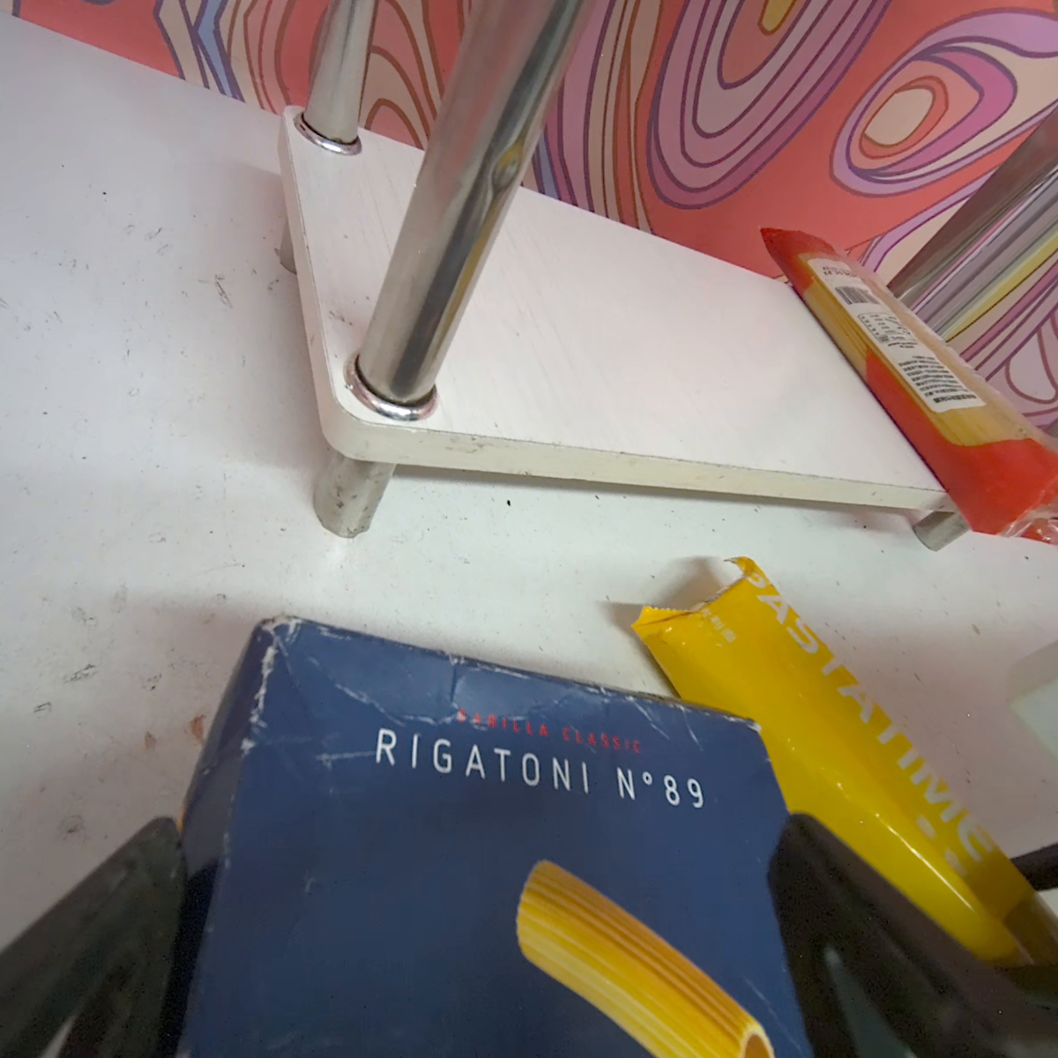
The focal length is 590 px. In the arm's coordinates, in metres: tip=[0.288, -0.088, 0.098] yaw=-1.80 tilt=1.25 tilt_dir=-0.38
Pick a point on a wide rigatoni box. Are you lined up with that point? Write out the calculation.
Wide rigatoni box: at (449, 871)
Going straight down, the gripper lands at: (420, 894)
Offset right in the picture ≈ 0.005 m
Offset up in the picture ≈ 0.004 m
Picture right, in the arm's axes = (cos(yaw), sin(yaw)) = (cos(-1.80), sin(-1.80)) = (-0.227, -0.974)
Picture up, in the arm's axes = (-sin(yaw), cos(yaw)) = (0.974, -0.227)
Move = offset right * picture right + offset up * picture up = 0.005 * (-0.227, -0.974) + 0.004 * (0.974, -0.227) = (0.003, -0.006) m
Target = tip + move = (0.288, -0.088) + (0.003, -0.006) = (0.291, -0.094) m
Distance to move = sqrt(0.003^2 + (-0.006)^2) = 0.007 m
Lined up (within 0.02 m)? 0.007 < 0.02, so yes
